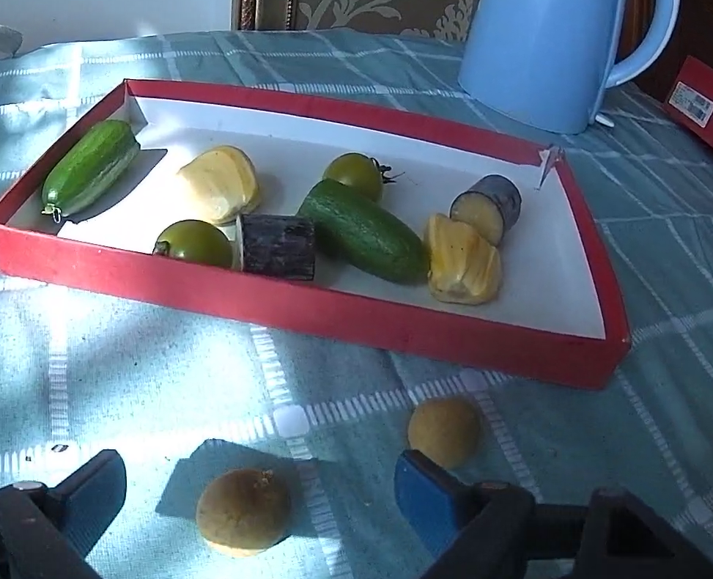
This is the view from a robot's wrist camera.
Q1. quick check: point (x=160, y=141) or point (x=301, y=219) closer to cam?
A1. point (x=301, y=219)

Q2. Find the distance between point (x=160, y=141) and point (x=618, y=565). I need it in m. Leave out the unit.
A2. 0.359

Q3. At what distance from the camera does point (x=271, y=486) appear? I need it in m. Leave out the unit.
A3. 0.164

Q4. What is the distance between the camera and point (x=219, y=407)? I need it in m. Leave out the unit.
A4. 0.208

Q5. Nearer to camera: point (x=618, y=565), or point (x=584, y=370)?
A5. point (x=618, y=565)

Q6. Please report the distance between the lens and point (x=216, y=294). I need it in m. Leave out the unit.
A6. 0.227

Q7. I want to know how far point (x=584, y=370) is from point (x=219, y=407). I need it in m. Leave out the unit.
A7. 0.168

